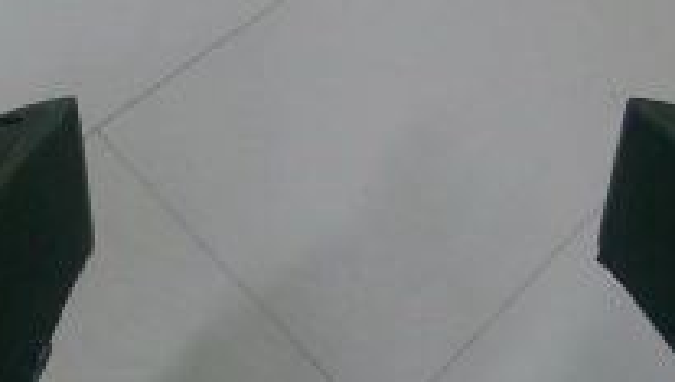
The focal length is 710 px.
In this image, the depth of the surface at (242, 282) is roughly 148 millimetres.
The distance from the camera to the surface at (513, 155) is 168 millimetres.
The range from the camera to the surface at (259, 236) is 153 millimetres.
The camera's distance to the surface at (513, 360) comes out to 145 millimetres.
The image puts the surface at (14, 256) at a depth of 80 millimetres.
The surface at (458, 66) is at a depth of 178 millimetres.
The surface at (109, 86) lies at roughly 168 millimetres from the camera.
